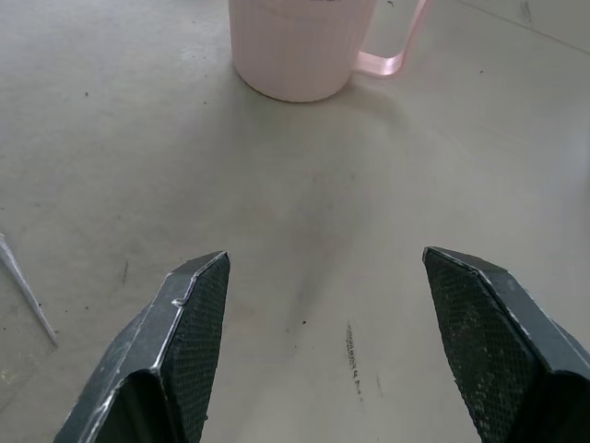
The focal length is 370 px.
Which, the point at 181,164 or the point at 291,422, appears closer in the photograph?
the point at 291,422

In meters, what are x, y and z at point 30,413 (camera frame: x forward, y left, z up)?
(0.124, 0.089, -0.066)

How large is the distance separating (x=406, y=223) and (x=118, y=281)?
0.418 feet

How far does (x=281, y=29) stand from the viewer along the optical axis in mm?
160

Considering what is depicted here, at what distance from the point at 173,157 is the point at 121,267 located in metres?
0.058

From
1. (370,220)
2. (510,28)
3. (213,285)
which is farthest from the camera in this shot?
(510,28)

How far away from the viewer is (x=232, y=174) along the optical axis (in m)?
0.173

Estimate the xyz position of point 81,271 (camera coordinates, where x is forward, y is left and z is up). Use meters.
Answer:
(0.146, 0.084, -0.020)

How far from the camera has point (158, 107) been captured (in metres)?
0.188

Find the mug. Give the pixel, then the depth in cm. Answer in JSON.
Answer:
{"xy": [304, 45], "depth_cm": 16.7}

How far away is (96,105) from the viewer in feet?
0.606

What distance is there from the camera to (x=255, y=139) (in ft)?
0.605

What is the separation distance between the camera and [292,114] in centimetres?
19.4

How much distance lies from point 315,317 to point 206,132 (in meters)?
0.106

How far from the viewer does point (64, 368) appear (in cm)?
13.1

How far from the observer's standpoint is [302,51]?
16.9 centimetres

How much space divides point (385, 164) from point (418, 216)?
3.2 centimetres

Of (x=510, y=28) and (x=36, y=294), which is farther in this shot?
(x=510, y=28)
